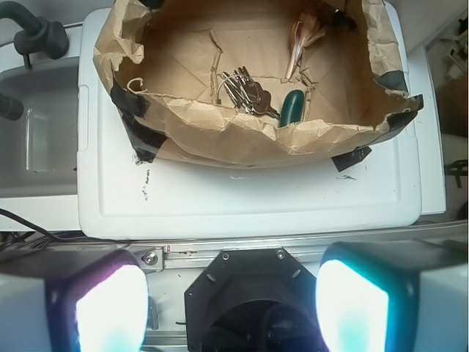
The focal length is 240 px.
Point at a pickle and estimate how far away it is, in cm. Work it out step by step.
Position in the image: (291, 108)
Edges: (282, 107), (304, 110)
Span in the image = √((304 − 282)² + (110 − 107)²) = 22 px
Real span ≈ 2.5 cm
Depth = focal length × real span / span in the image = 240 × 2.5 / 22 = 27.3 cm
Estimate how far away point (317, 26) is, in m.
0.264
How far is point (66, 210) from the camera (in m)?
0.288
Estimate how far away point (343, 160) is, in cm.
26.0
